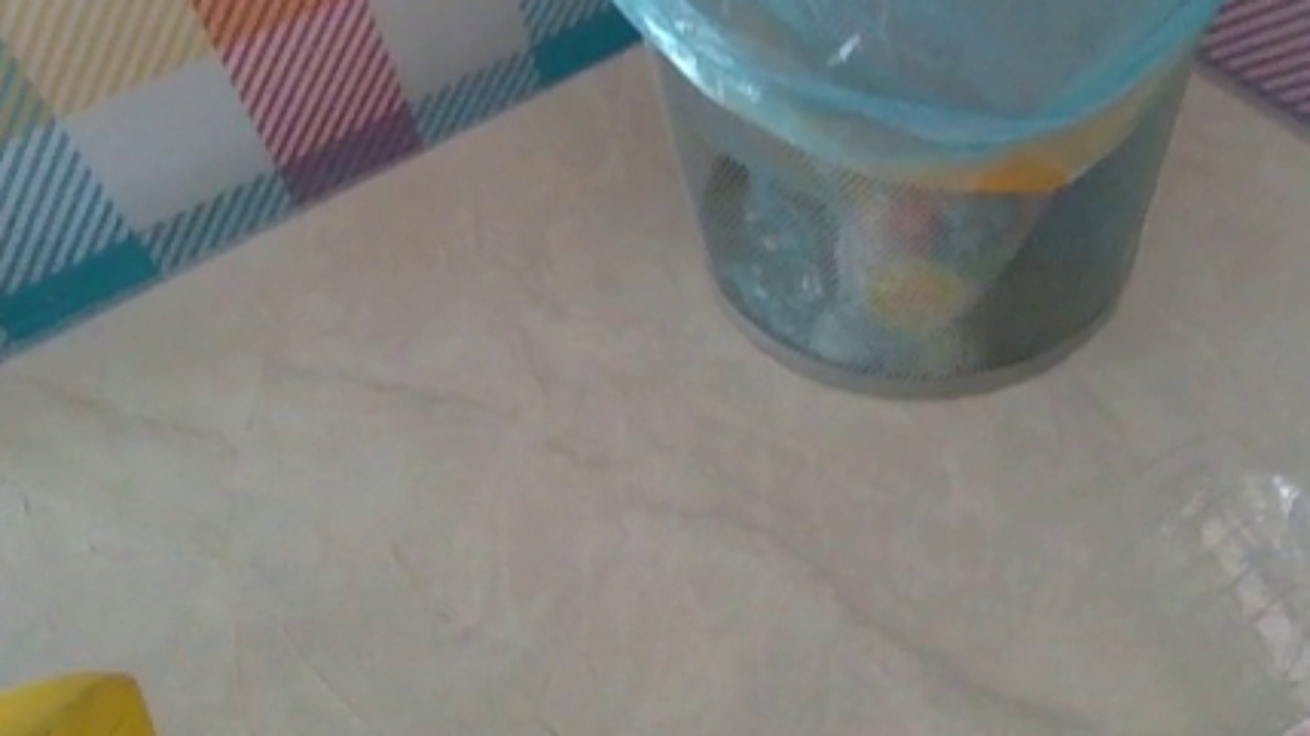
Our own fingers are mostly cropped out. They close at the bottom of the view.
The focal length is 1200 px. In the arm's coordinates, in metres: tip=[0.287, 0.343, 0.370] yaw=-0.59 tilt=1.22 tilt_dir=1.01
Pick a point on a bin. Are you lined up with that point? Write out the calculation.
Bin: pixel (902, 4)
Going straight down, the gripper lands: below the image
Gap right in the image ≈ 0.039 m
Gap up in the image ≈ 0.264 m
Image right, in the arm's axes = (cos(yaw), sin(yaw)) = (cos(-0.59), sin(-0.59)) = (0.831, -0.556)
Image up, in the arm's axes = (-sin(yaw), cos(yaw)) = (0.556, 0.831)
Move = gap right × image right + gap up × image up = 0.039 × (0.831, -0.556) + 0.264 × (0.556, 0.831) = (0.179, 0.198) m
Goal = tip + move = (0.287, 0.343) + (0.179, 0.198) = (0.466, 0.541) m
Distance to move = √(0.179² + 0.198²) = 0.267 m
Lined up (within 0.02 m)? 0.267 ≥ 0.02, so no
